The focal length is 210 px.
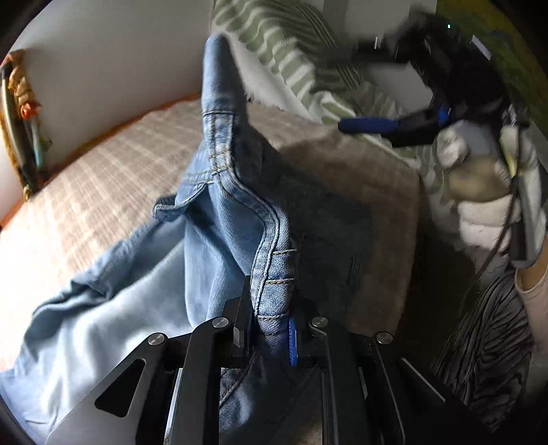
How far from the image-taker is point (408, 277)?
0.652 ft

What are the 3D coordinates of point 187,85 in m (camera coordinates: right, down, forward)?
(-0.237, -0.402, 0.462)

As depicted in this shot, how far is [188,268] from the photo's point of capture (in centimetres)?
14.3

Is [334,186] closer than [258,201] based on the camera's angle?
No

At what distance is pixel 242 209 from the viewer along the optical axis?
0.10 meters

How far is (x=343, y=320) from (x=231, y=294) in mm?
97

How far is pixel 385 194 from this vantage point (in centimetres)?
27.9

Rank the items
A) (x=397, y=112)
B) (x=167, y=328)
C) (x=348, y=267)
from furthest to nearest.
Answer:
(x=397, y=112), (x=348, y=267), (x=167, y=328)

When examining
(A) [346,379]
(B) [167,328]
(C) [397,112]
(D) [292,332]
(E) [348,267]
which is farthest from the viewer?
(C) [397,112]

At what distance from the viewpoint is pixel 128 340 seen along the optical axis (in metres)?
0.12

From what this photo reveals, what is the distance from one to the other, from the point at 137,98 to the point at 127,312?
0.50 m

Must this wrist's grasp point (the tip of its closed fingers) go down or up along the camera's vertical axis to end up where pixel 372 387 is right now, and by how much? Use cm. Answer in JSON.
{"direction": "down", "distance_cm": 2.2}

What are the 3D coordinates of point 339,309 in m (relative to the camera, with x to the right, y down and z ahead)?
(0.056, 0.067, 0.158)

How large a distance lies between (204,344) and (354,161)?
0.35 m

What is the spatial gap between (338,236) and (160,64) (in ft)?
1.85

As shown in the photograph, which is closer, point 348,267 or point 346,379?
point 346,379

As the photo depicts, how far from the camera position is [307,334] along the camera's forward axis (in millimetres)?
76

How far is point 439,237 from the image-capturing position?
38.8 cm

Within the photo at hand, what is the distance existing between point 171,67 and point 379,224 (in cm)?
59.1

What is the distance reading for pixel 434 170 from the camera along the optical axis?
357mm

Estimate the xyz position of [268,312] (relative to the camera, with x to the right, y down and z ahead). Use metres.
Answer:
(-0.001, 0.037, 0.087)

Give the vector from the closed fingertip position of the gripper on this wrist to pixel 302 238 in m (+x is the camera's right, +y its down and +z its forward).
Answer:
(0.026, -0.026, 0.043)

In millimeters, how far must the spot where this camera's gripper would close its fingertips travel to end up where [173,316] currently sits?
77

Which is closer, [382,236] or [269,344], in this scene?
[269,344]

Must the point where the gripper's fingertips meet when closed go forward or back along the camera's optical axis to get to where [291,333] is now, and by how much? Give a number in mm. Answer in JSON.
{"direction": "back", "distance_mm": 50}

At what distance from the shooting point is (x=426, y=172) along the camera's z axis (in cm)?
35.5

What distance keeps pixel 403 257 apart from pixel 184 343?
23.7 cm
